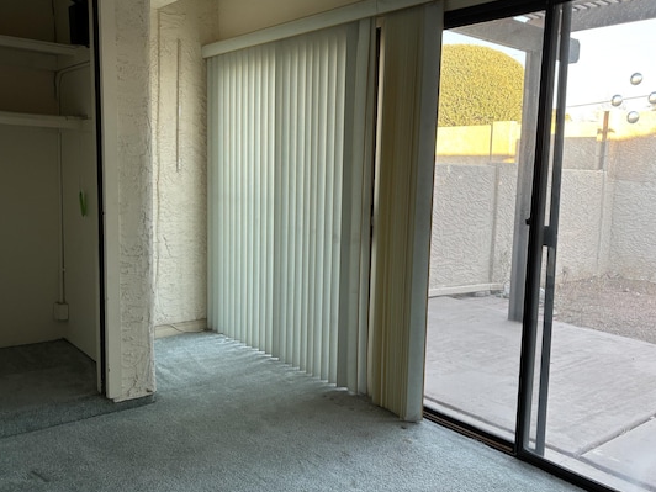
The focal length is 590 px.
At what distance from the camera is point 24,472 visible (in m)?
2.45

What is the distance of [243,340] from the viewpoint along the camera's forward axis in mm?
4189

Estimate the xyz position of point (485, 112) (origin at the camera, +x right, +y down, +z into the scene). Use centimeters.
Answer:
(84, -72, 311)

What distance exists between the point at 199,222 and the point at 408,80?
2226 mm

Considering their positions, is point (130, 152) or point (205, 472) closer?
point (205, 472)

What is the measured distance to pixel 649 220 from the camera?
2185 millimetres

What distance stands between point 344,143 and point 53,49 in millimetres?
1815

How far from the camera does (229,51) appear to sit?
13.3 ft

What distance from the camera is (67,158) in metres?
3.84

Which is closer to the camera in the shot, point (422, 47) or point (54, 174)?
point (422, 47)

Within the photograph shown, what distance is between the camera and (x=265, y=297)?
3922 mm

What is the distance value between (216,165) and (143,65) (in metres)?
1.34

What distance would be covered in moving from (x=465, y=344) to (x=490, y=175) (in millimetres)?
1148

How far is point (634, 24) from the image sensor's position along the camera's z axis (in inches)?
86.2

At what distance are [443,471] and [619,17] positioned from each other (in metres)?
1.97

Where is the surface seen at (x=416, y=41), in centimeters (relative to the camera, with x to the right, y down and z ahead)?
(42, -98, 278)

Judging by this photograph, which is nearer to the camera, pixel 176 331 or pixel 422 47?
pixel 422 47

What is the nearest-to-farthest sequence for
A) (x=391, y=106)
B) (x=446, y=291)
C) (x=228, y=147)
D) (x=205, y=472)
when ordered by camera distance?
(x=205, y=472), (x=391, y=106), (x=446, y=291), (x=228, y=147)

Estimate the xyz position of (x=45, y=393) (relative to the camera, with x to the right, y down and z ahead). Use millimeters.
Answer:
(-1478, 775, 3138)

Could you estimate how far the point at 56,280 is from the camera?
403cm

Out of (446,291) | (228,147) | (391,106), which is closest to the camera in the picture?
(391,106)

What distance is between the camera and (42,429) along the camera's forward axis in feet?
9.35

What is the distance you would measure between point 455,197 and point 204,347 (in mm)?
2017
